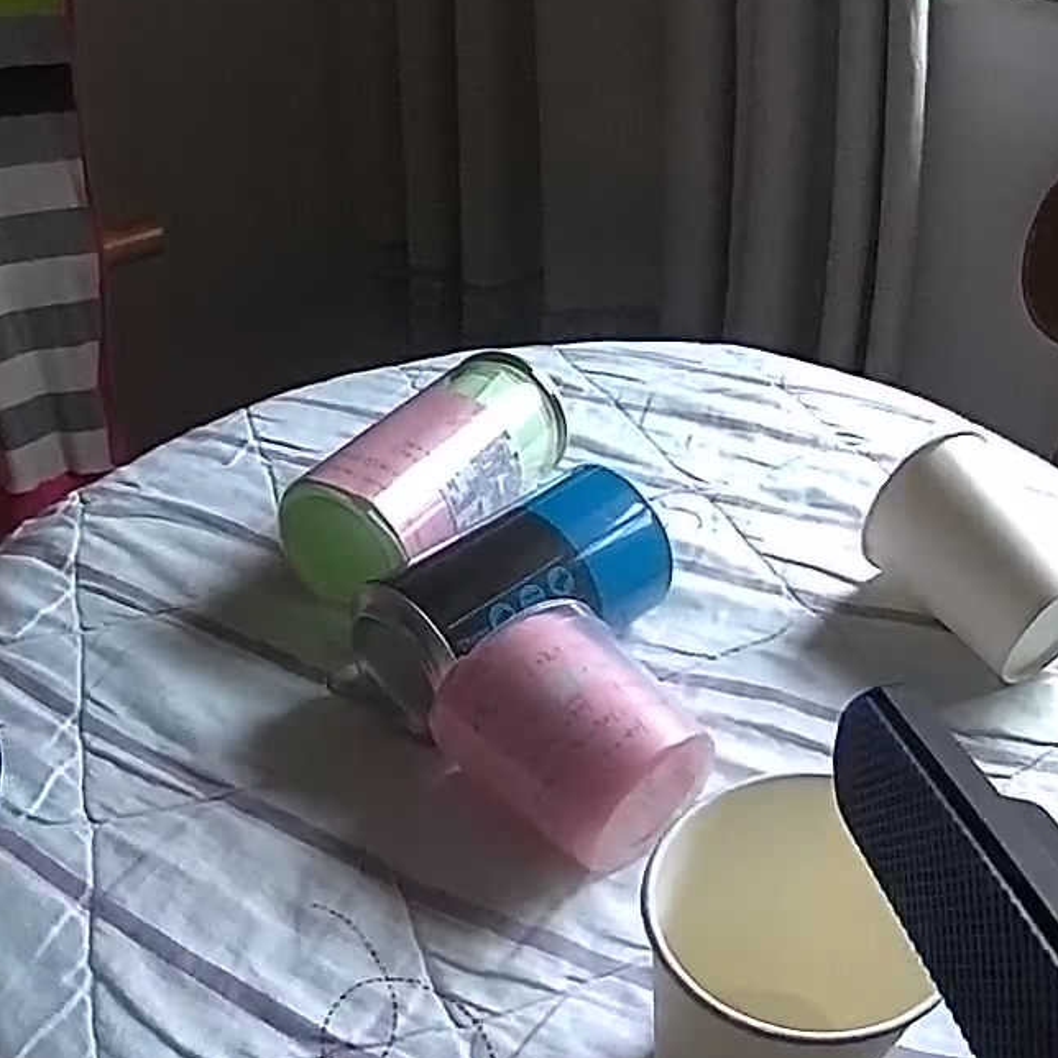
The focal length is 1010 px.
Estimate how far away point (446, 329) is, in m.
1.441
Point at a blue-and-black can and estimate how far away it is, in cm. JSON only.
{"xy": [582, 539], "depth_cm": 35.0}
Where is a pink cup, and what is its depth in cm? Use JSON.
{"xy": [546, 710], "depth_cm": 28.0}
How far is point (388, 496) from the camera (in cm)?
37.9
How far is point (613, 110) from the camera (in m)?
1.121
